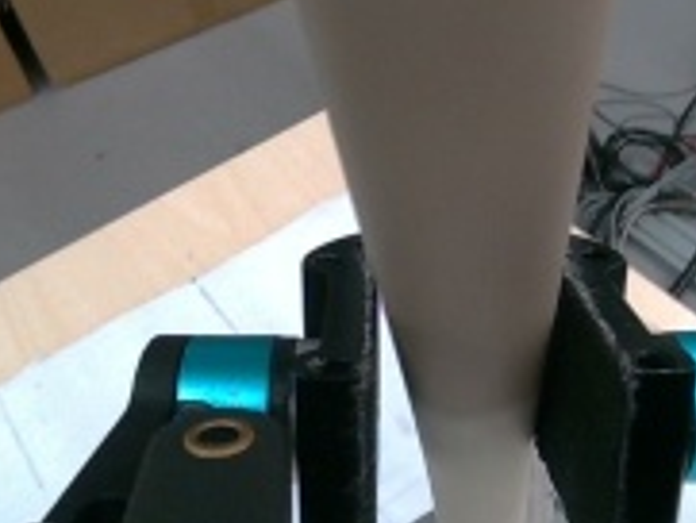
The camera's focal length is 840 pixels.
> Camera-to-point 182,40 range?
The depth is 1.99 m.
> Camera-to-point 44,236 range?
The depth is 1.58 m.
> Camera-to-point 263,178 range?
The depth is 0.60 m.
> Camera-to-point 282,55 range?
The depth is 1.89 m.
